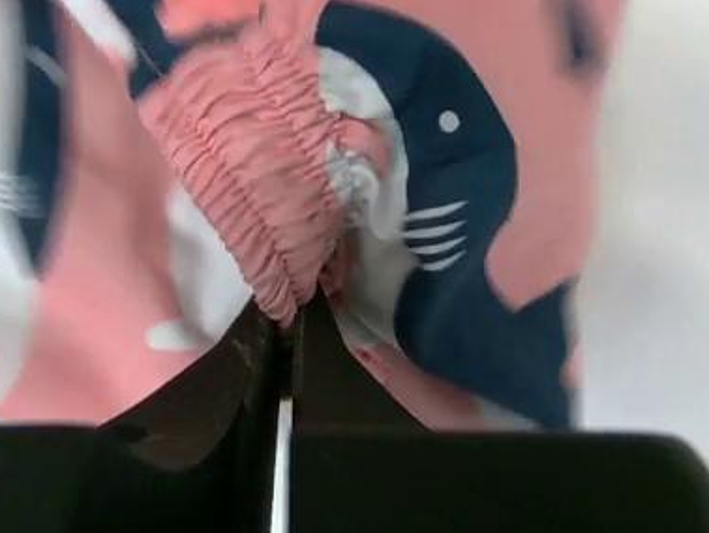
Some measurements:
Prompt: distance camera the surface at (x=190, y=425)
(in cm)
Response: 8.4 centimetres

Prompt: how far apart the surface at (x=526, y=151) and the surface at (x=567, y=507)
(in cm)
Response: 16.3 centimetres

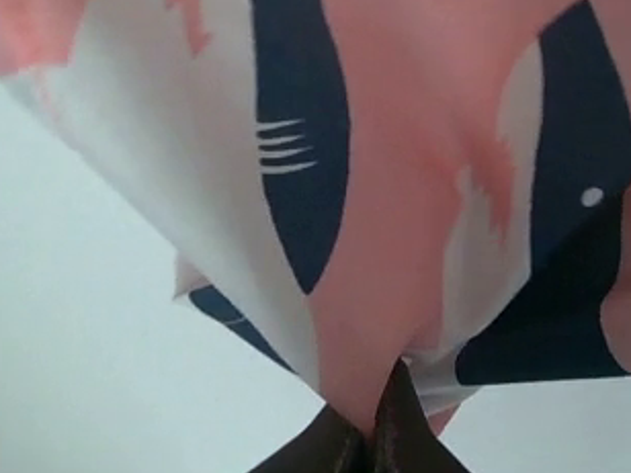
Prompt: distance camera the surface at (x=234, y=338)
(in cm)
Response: 30.8 centimetres

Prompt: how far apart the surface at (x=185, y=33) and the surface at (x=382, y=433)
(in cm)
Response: 14.5 centimetres

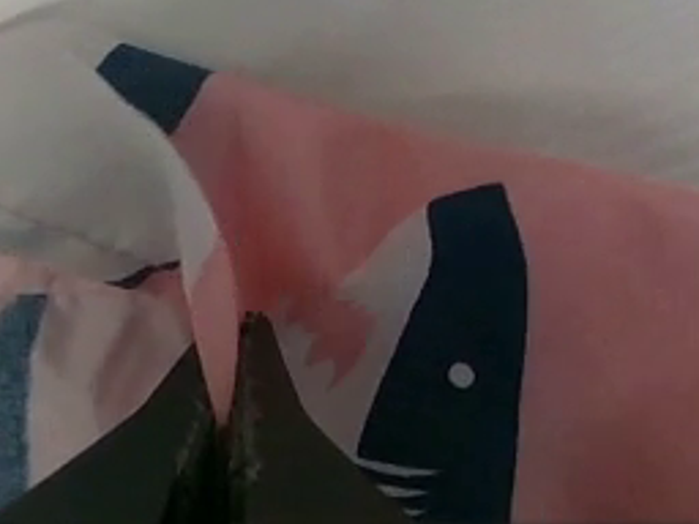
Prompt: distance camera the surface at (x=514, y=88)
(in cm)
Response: 16.9 centimetres

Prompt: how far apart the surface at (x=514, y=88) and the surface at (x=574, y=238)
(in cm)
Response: 2.5 centimetres

